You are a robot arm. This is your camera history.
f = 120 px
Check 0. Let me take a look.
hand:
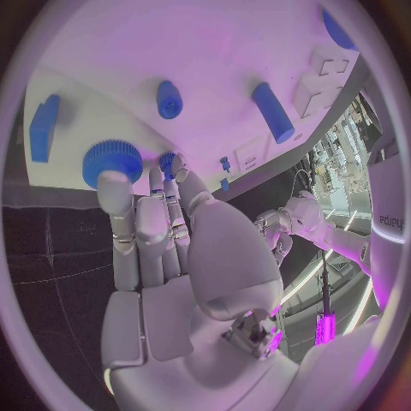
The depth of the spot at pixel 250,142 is 15.6 cm.
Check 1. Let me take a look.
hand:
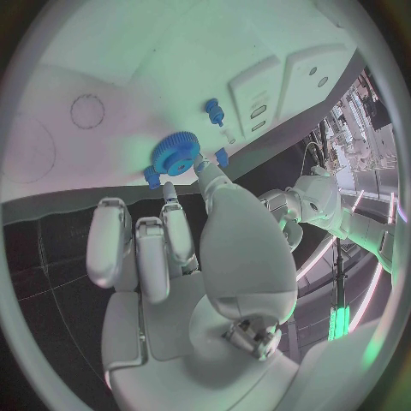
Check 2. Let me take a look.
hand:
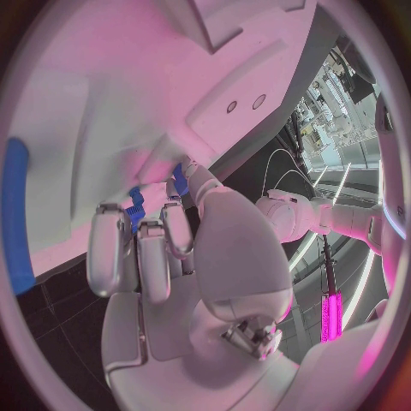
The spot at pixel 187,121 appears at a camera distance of 8.9 cm.
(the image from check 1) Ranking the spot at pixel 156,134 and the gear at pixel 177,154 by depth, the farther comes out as the gear at pixel 177,154.
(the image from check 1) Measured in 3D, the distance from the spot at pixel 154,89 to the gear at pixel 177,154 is 6.5 cm.
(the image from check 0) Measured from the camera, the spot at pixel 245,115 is 10.3 cm away.
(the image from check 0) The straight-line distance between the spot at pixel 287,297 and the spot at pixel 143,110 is 283.9 cm.
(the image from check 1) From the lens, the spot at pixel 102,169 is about 9.3 cm away.
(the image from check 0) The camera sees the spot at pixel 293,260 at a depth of 99.7 cm.
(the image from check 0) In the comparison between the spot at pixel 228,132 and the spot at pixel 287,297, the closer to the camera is the spot at pixel 228,132.
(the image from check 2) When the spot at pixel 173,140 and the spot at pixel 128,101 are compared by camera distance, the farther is the spot at pixel 173,140.
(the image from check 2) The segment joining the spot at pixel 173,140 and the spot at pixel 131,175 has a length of 4.9 cm.
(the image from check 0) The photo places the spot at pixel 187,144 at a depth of 11.8 cm.
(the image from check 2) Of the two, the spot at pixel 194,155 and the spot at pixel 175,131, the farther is the spot at pixel 194,155.
